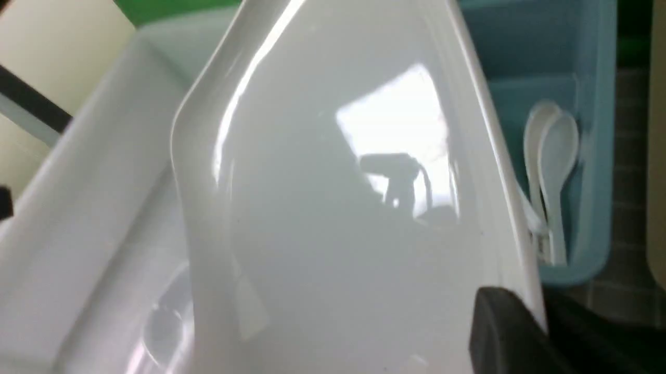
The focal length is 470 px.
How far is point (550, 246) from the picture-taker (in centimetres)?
43.6

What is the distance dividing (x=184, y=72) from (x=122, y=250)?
0.291m

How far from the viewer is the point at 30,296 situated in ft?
2.031

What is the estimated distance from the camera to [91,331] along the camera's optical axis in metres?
0.673

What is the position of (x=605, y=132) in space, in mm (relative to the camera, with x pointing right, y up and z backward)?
(213, 52, -385)

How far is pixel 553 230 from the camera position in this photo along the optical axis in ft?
1.445

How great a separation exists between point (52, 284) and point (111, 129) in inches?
9.00

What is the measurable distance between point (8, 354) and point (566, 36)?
754 mm

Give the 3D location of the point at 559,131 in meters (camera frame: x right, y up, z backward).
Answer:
(0.219, 0.065, -0.480)

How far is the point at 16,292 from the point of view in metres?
0.606

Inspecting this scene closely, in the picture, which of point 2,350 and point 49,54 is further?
point 49,54

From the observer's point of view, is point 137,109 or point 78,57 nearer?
point 137,109

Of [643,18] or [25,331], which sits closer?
[643,18]

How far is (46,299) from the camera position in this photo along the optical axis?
24.96 inches

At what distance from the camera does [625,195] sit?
17.40 inches

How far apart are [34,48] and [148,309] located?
1.036 metres

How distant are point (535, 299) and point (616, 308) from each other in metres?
0.361

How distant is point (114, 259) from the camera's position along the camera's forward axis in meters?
0.703

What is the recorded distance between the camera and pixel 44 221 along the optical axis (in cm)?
62.8

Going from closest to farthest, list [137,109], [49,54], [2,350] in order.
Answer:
[2,350], [137,109], [49,54]

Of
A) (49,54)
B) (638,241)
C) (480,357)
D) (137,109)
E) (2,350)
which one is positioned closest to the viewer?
(480,357)

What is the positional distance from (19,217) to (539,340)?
683 millimetres

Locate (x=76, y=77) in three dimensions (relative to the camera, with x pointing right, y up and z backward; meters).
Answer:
(-0.787, 0.349, -1.401)
